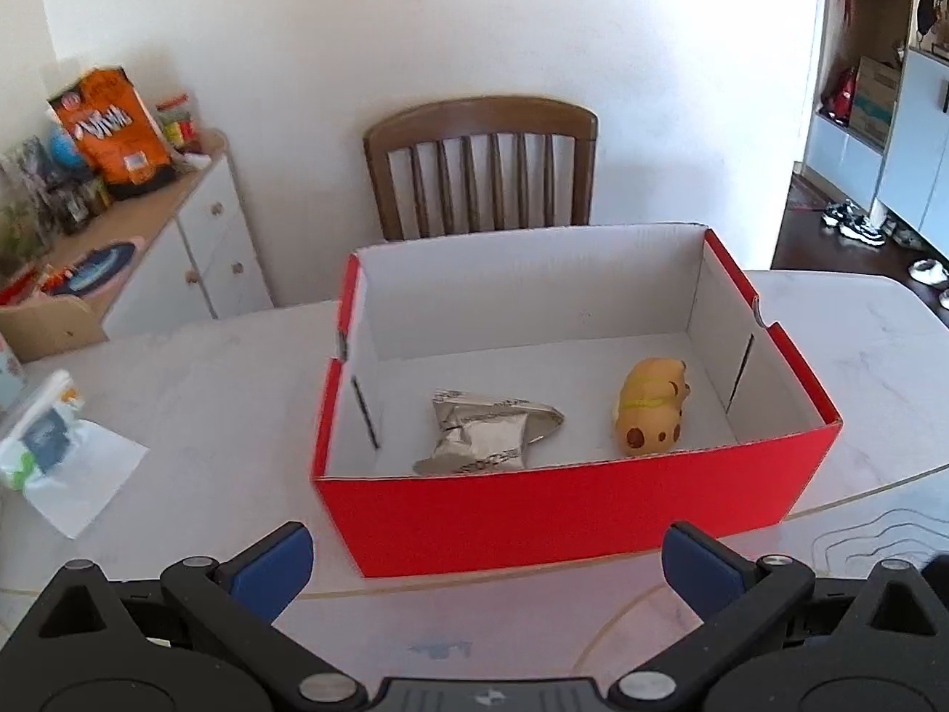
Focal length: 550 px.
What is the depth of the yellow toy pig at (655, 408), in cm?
37.5
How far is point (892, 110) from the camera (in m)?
1.659
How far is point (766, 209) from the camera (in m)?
1.161
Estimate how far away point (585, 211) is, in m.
1.039
